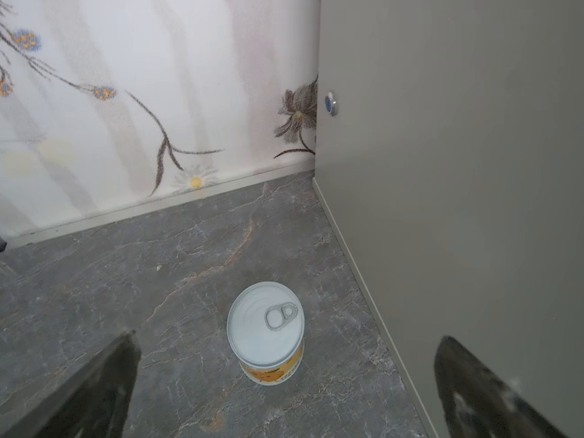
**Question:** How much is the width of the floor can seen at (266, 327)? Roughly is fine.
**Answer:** 0.07 m.

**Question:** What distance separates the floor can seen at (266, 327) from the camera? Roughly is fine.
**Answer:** 0.29 m.

